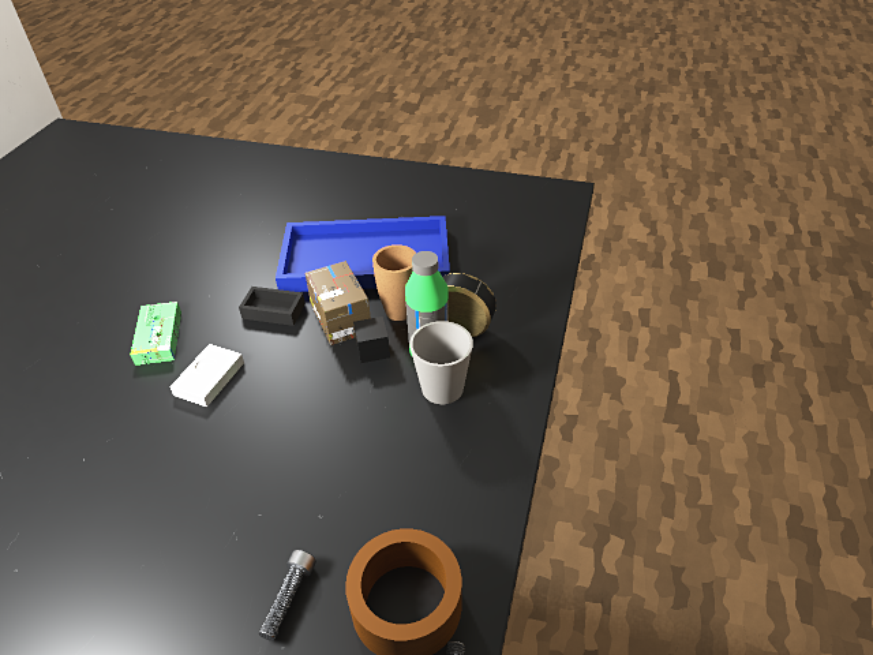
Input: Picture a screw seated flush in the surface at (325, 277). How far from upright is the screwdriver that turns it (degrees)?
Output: 0 deg
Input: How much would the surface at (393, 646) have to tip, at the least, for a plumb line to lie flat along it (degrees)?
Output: 1 deg
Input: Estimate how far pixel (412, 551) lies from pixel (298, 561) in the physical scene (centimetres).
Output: 11 centimeters
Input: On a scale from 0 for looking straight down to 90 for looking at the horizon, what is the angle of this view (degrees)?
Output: 46 deg
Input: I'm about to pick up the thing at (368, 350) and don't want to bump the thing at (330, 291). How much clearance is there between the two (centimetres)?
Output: 1 centimeter
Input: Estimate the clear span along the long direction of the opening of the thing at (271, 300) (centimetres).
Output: 6 centimeters
